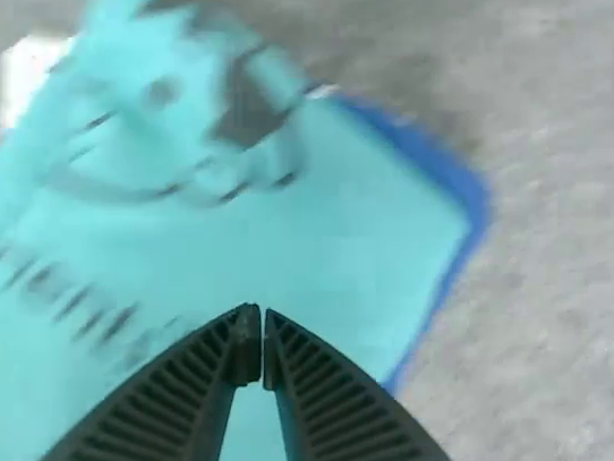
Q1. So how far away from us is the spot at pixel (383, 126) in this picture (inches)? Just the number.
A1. 7.3

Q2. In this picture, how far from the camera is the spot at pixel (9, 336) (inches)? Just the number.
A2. 6.4

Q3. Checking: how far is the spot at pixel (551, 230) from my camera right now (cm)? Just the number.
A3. 23.1

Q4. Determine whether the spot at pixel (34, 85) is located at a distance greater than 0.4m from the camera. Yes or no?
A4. No.

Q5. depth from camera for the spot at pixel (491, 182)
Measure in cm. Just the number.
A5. 22.5

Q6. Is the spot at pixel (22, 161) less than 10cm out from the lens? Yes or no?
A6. No.

